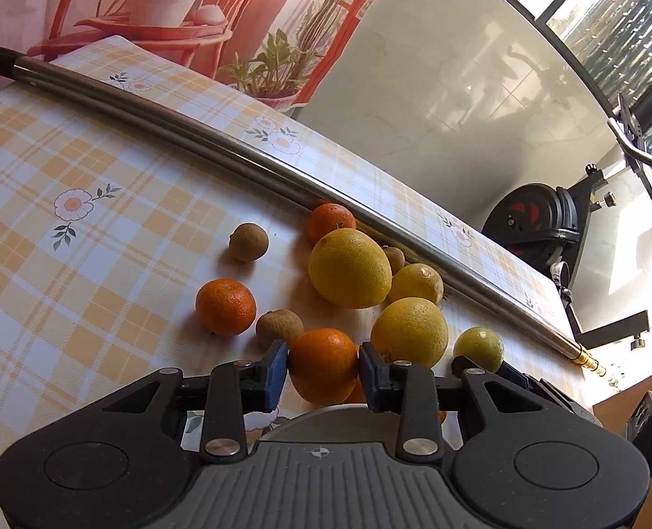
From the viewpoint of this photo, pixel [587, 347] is 72.4 centimeters away.
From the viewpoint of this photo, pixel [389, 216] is 37.0 centimeters away.
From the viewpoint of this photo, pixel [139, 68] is 31.1 centimeters away.
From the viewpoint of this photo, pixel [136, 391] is 7.7 centimeters away.
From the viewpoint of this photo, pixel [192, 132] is 25.4 centimeters away.
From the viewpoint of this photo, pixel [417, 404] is 7.7 centimeters away.
